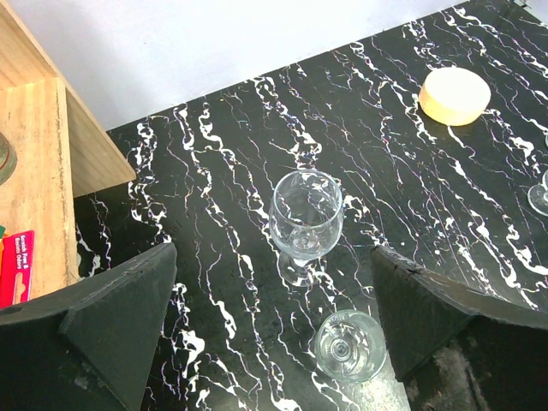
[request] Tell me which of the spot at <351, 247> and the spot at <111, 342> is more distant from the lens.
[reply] the spot at <351, 247>
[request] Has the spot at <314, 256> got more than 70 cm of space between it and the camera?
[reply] nope
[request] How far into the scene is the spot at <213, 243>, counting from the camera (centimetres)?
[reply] roughly 50.0 cm
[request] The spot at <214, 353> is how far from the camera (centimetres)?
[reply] roughly 43.1 cm
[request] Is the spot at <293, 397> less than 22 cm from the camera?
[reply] nope
